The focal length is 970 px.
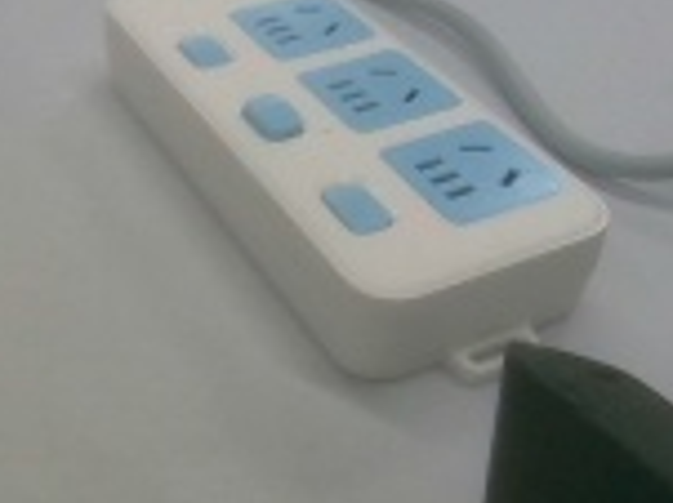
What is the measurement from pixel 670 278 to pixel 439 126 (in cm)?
7.4

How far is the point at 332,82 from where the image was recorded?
283mm

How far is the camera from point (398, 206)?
0.800 ft

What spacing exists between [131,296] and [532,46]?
18.5cm

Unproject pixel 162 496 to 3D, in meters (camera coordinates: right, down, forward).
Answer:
(-0.038, 0.054, 0.207)

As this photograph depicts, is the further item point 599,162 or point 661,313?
point 599,162

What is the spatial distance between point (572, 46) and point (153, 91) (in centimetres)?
15.5

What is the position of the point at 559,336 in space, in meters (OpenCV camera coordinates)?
(0.054, 0.022, 0.259)

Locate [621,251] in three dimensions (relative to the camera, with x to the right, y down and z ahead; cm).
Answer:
(7.5, 0.1, 28.6)

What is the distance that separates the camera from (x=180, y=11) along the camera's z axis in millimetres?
311

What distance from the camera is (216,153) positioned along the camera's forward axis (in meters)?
0.266

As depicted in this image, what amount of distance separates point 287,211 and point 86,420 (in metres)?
0.070

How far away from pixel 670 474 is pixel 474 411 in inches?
6.25

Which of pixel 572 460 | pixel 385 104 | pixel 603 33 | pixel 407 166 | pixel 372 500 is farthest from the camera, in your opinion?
pixel 603 33

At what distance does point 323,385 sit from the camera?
0.237 metres

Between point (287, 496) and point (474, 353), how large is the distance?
0.061 metres

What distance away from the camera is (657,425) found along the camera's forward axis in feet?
0.287

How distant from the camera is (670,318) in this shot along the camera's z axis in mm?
269

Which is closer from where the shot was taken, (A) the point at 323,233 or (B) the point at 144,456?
(B) the point at 144,456

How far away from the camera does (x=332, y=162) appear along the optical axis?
256 mm

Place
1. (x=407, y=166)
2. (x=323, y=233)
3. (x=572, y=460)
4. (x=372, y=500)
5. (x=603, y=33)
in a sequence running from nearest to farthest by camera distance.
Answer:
(x=572, y=460) < (x=372, y=500) < (x=323, y=233) < (x=407, y=166) < (x=603, y=33)

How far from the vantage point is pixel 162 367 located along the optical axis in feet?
0.773

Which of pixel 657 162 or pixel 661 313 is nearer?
pixel 661 313
